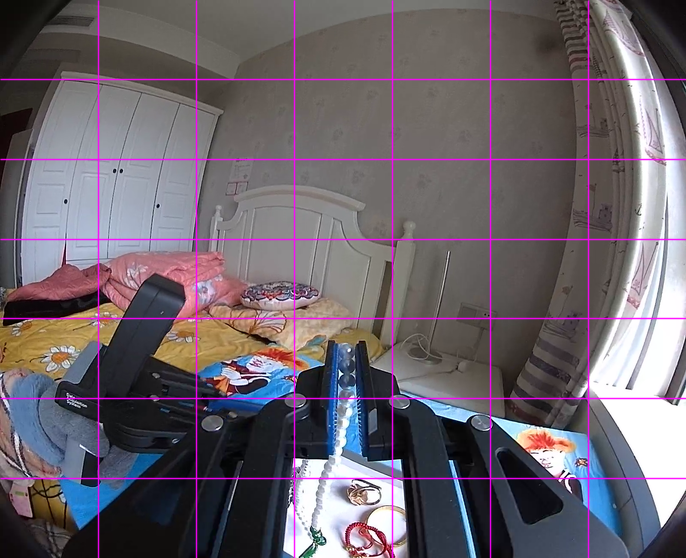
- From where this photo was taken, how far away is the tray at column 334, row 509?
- The tray at column 334, row 509 sits about 0.22 meters away.
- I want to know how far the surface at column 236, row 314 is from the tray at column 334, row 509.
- That's roughly 1.02 meters.
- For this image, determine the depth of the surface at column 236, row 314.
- I'd say 1.11 meters.
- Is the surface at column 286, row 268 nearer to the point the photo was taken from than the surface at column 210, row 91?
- yes
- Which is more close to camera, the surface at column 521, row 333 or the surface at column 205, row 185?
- The closer one is the surface at column 521, row 333.
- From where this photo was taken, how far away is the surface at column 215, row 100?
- The surface at column 215, row 100 sits about 2.02 meters away.
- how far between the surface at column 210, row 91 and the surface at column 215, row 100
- It comes to 0.26 meters.
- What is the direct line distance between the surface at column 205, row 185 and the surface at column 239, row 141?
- They're about 0.53 meters apart.
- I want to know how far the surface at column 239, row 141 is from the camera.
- It's roughly 1.79 meters from the lens.
